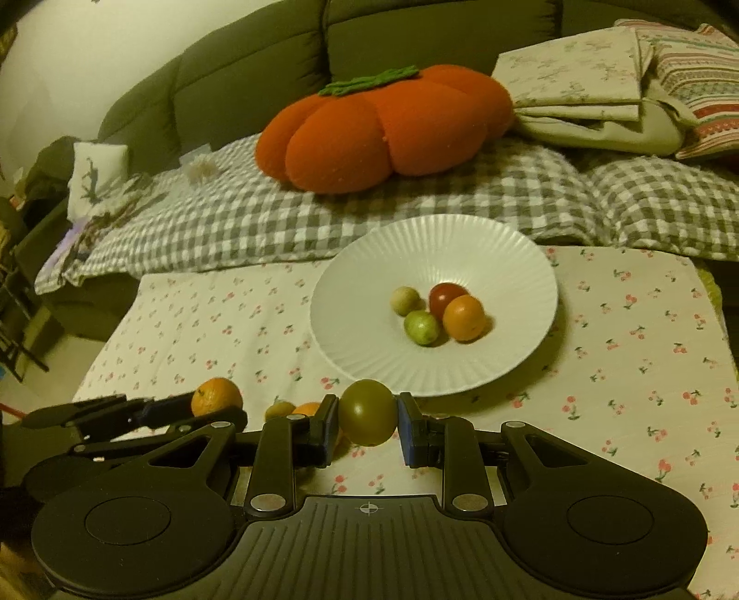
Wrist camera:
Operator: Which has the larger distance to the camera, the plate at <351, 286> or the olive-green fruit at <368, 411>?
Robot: The plate
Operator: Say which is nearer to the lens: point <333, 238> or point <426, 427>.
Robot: Point <426, 427>
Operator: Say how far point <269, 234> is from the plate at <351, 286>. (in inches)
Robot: 7 inches
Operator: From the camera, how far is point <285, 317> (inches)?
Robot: 15 inches
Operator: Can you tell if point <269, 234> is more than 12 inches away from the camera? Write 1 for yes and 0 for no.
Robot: 1
